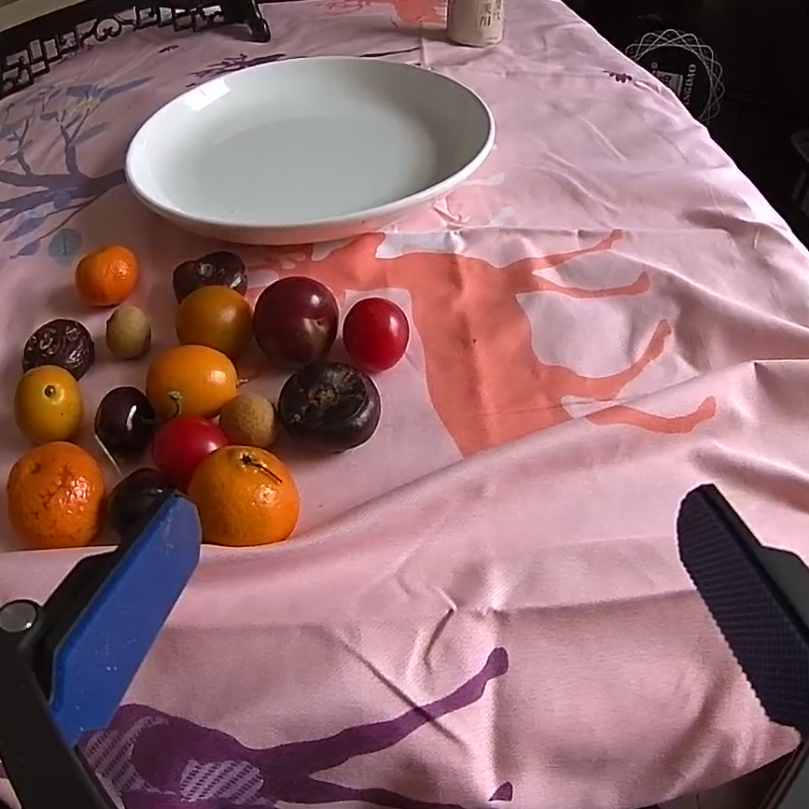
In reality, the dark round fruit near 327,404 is 4.2 cm wide.
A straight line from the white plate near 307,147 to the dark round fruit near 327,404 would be 24.0 cm long.
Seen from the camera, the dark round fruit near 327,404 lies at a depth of 22.6 cm.
